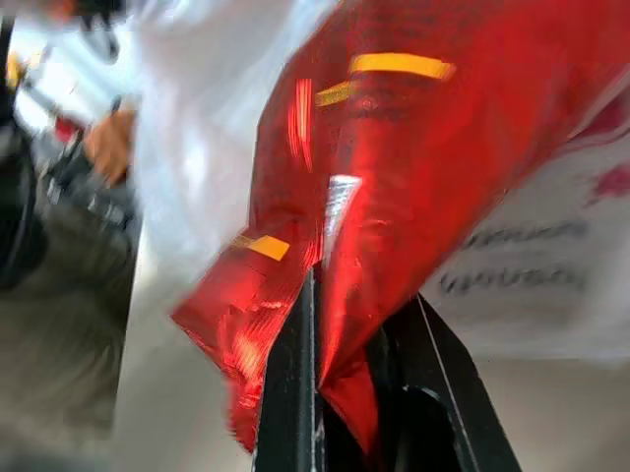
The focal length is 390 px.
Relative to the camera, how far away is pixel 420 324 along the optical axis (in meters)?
0.065

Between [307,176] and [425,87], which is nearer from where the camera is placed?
[425,87]

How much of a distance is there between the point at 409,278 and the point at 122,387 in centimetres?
31.1

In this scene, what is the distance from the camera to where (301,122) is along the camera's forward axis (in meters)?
0.121

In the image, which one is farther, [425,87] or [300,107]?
[300,107]

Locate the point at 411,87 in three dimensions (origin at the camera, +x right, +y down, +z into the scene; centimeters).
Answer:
(2.0, -2.9, 7.4)

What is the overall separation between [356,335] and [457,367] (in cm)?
1.7

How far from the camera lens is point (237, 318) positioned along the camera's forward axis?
10.5 cm

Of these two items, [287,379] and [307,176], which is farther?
[307,176]

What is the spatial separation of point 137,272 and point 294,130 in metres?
0.343

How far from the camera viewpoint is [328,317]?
64 mm

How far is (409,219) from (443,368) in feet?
0.080

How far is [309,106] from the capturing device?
11.9 centimetres

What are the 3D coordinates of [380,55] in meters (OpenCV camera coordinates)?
(0.015, -0.038, 0.082)

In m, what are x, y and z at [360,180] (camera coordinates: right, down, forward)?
(0.009, -0.010, 0.070)

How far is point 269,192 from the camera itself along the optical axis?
0.430 feet

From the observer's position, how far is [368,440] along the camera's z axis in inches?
2.40

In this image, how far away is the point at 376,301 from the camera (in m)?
0.064

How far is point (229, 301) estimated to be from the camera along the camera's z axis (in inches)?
4.40

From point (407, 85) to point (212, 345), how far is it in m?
0.082
